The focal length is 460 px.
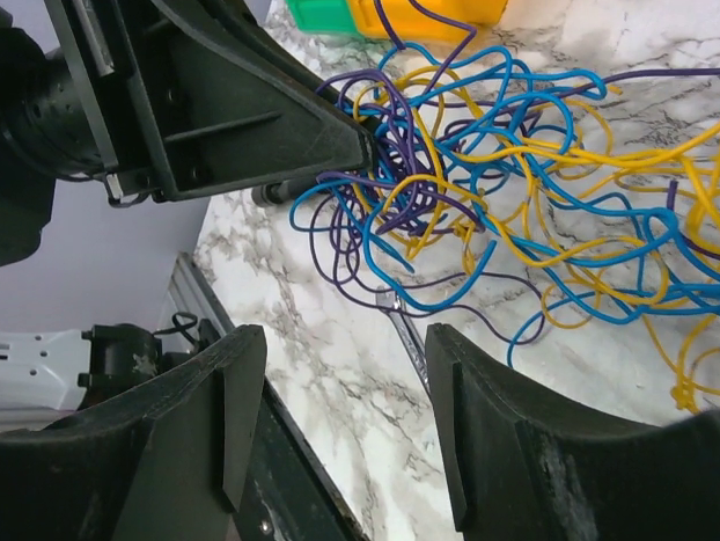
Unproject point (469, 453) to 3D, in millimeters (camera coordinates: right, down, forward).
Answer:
(23, 38, 94)

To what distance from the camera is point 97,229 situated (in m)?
0.674

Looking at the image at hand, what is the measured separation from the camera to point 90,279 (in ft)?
2.290

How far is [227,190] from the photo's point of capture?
176mm

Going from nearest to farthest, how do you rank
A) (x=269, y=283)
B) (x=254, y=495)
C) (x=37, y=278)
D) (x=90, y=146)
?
(x=90, y=146) → (x=254, y=495) → (x=269, y=283) → (x=37, y=278)

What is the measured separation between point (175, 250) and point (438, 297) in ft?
1.906

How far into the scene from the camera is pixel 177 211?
725 millimetres

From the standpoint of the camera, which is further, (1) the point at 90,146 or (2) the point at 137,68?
(1) the point at 90,146

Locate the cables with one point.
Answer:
[511, 180]

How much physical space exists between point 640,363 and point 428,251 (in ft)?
0.473

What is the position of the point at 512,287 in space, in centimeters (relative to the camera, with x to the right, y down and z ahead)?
(8.4, 1.0, 25.0)

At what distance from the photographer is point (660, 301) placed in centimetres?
19.1

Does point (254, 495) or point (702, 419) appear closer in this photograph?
point (702, 419)

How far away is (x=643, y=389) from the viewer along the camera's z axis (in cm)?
19.1

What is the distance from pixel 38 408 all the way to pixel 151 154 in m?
0.360

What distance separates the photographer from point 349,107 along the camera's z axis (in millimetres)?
164

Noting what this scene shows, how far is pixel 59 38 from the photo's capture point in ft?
0.542

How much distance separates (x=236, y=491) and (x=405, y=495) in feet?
0.663
